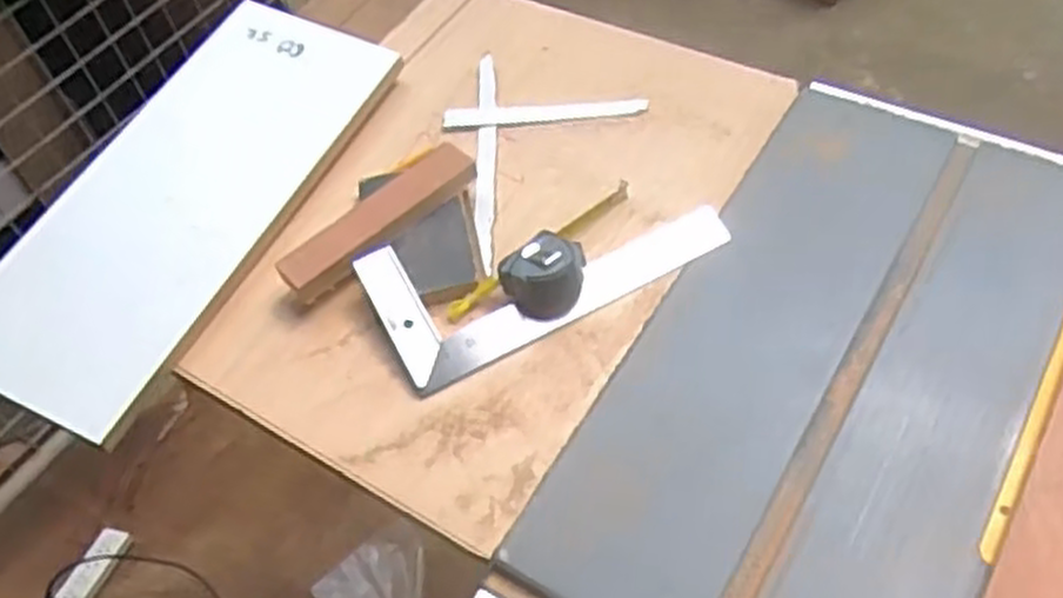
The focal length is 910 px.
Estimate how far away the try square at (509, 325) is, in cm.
79.4
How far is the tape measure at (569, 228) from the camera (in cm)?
77.8
